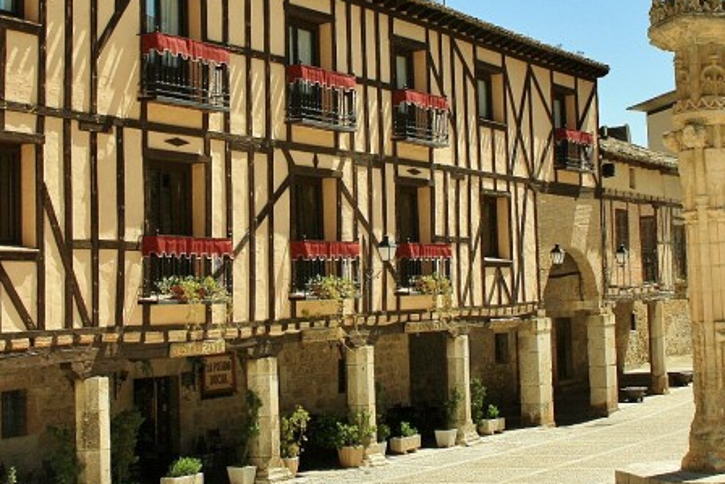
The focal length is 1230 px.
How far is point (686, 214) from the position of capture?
1399cm

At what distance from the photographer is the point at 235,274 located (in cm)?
1842

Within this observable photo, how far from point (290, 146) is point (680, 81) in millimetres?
7415

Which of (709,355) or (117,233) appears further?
(117,233)

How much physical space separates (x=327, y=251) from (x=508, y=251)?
6.38 m

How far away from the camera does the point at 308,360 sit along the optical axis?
73.7 ft

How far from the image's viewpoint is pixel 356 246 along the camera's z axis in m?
20.6

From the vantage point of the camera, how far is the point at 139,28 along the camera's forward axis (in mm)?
17110

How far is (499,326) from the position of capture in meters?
24.9

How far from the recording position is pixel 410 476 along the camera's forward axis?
19528 mm

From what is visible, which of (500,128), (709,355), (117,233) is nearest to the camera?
(709,355)

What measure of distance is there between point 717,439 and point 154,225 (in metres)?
8.21

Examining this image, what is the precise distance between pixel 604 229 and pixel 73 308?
622 inches

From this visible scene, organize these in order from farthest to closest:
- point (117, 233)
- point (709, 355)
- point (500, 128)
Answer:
point (500, 128) → point (117, 233) → point (709, 355)

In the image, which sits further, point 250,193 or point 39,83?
point 250,193

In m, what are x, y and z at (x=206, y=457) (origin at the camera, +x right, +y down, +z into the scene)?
(-2.46, 3.36, 19.90)

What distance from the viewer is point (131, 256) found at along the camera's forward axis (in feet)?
55.1

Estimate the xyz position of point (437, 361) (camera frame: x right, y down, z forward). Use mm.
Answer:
(1603, 2521, 26619)

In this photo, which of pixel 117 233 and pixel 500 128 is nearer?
pixel 117 233

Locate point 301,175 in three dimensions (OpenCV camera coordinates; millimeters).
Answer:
(-987, -1086, 20081)

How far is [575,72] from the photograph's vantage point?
2814 centimetres

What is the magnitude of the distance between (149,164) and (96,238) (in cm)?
164

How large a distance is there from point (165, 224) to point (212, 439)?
14.0ft
